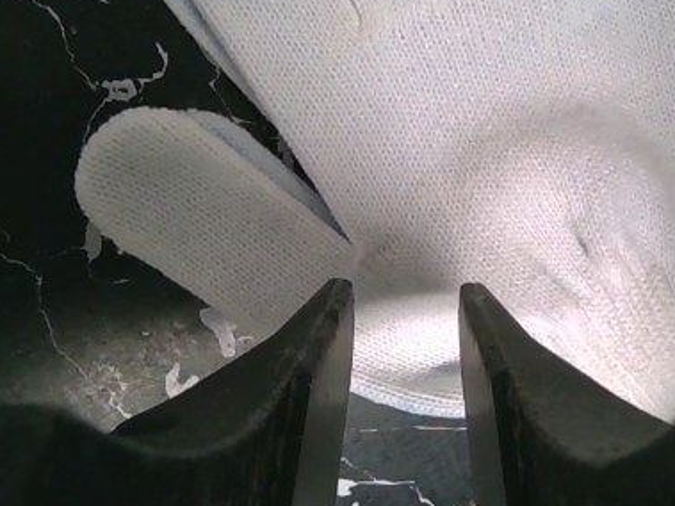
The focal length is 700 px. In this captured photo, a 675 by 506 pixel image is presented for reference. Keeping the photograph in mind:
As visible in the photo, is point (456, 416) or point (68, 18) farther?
point (456, 416)

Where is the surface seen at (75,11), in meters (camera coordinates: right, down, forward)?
(-0.054, -0.050, 0.147)

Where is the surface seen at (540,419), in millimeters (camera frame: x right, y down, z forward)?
(22, 18, 75)

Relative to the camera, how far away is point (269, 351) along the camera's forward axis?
0.105 m

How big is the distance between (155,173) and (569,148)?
9.2 cm

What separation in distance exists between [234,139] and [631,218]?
0.092m

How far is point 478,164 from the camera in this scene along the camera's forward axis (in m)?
0.156

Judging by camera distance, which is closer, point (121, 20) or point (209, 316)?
point (121, 20)

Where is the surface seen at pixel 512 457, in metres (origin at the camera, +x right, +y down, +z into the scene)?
(0.018, 0.021, 0.071)

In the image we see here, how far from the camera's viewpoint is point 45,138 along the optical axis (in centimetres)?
15.4

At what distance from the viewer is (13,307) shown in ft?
0.538

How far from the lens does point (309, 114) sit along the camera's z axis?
0.500ft

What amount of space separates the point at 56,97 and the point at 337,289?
7.3cm

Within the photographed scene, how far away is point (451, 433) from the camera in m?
0.199

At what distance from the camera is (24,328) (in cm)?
16.6

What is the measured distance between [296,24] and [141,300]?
0.073m

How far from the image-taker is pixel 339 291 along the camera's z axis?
0.455 feet

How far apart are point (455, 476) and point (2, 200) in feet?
0.456

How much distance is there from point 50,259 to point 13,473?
5.38 inches

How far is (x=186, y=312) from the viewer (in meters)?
0.172

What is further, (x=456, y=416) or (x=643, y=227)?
(x=456, y=416)
